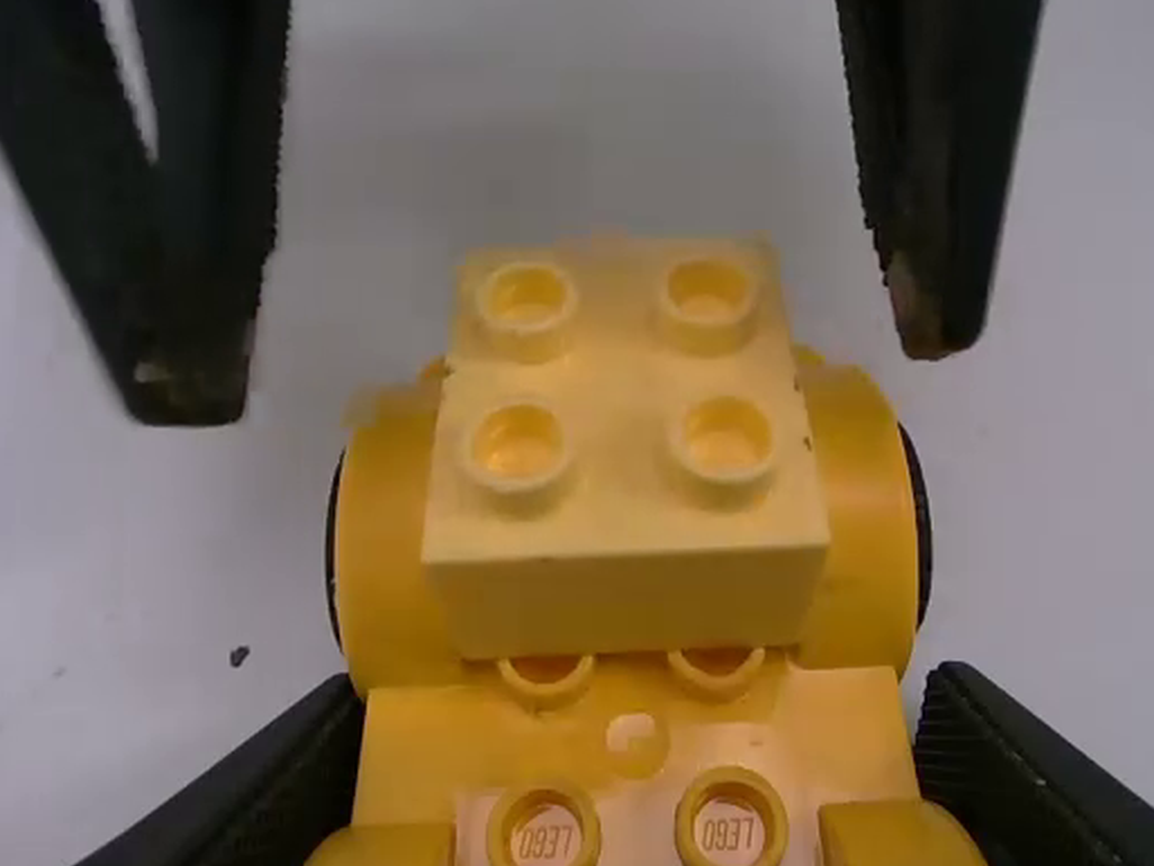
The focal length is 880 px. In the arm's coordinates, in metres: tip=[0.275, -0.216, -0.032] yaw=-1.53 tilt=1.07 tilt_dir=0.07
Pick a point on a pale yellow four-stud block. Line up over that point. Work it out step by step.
Pale yellow four-stud block: at (630, 437)
Where the gripper would land: (651, 718)
Gap right in the picture ≈ 0.001 m
Gap up in the picture ≈ 0.015 m
Picture right, in the arm's axes = (cos(yaw), sin(yaw)) = (cos(-1.53), sin(-1.53)) = (0.041, -0.999)
Picture up, in the arm's axes = (-sin(yaw), cos(yaw)) = (0.999, 0.041)
Move = gap right × picture right + gap up × picture up = 0.001 × (0.041, -0.999) + 0.015 × (0.999, 0.041) = (0.015, 0.000) m
Goal = tip + move = (0.275, -0.216) + (0.015, 0.000) = (0.290, -0.216) m
Distance to move = √(0.015² + 0.000²) = 0.015 m
Lined up already (within 0.02 m)? 0.015 < 0.02, so yes
